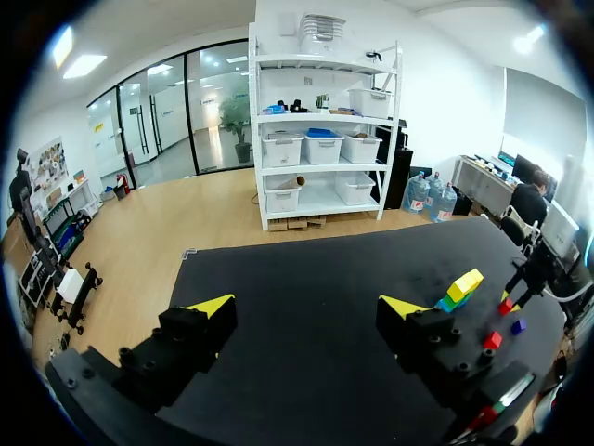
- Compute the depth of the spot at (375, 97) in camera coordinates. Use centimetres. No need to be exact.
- It's about 117 cm away.
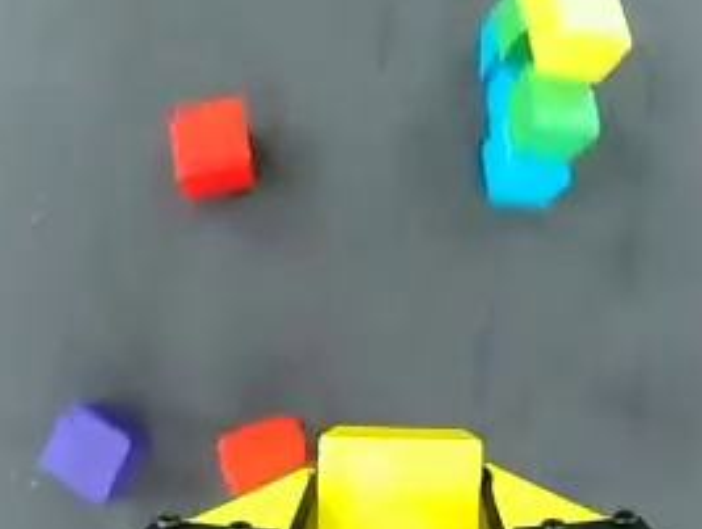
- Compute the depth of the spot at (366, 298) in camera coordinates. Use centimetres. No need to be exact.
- It's about 24 cm away.
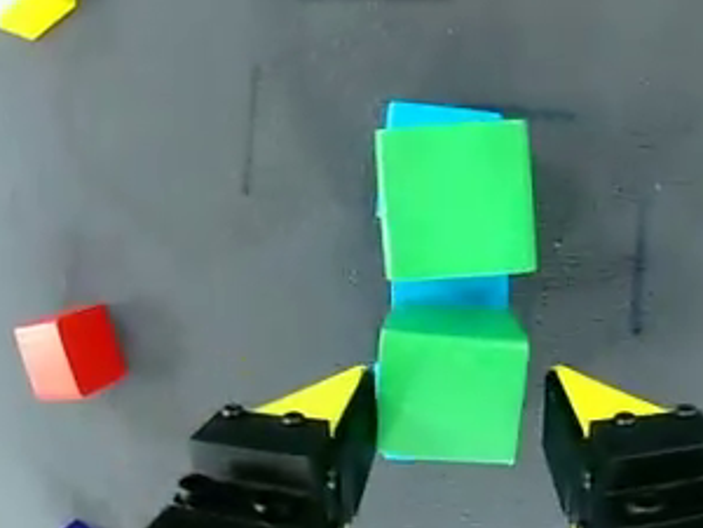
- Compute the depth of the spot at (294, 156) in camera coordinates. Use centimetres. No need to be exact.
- It's about 16 cm away.
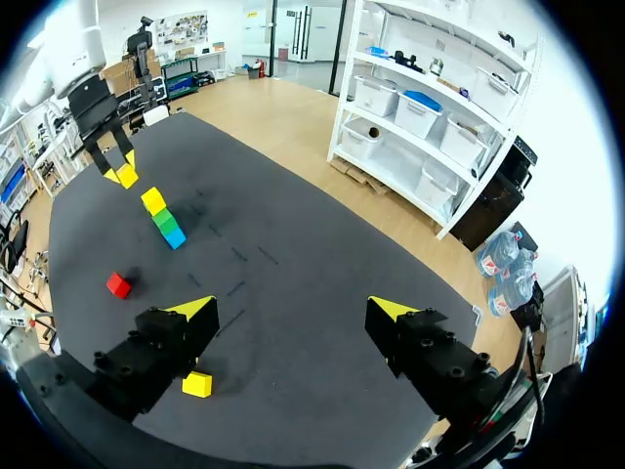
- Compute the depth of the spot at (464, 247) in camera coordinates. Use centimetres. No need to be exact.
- It's about 126 cm away.
